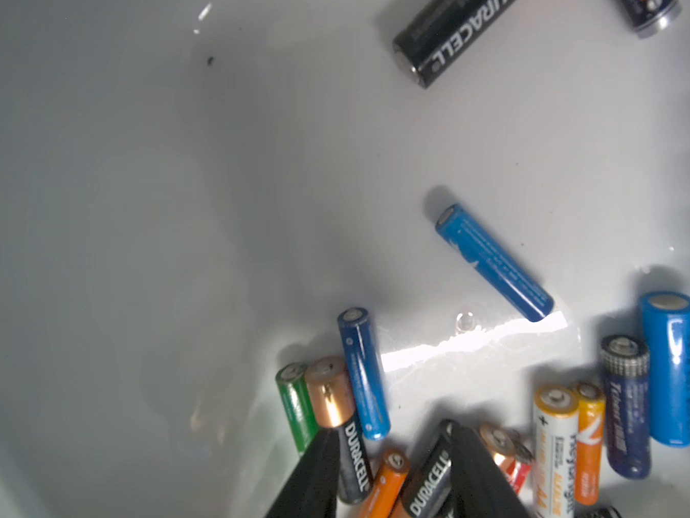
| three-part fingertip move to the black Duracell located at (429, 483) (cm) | 1.2 right / 4.1 down / 0.9 forward |
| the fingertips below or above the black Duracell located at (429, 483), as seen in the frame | above |
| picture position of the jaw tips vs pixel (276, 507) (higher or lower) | higher |
